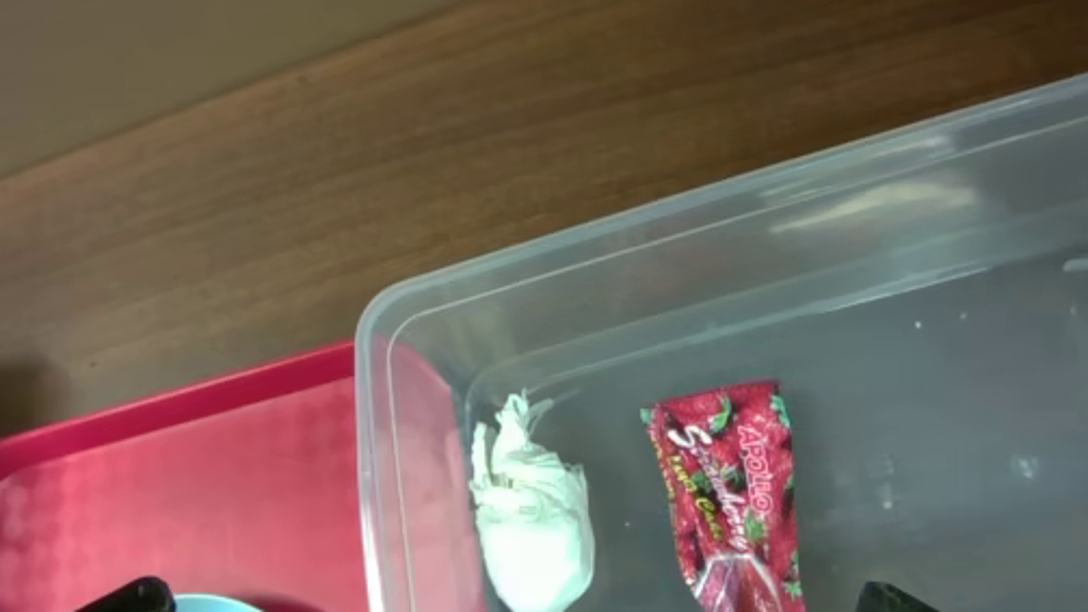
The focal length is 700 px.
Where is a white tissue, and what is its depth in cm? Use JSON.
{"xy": [526, 487], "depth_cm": 27.5}
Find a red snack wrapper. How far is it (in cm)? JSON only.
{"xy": [719, 431], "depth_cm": 28.2}
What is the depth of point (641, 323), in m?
0.306
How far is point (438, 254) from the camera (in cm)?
37.0
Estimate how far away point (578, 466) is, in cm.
30.6
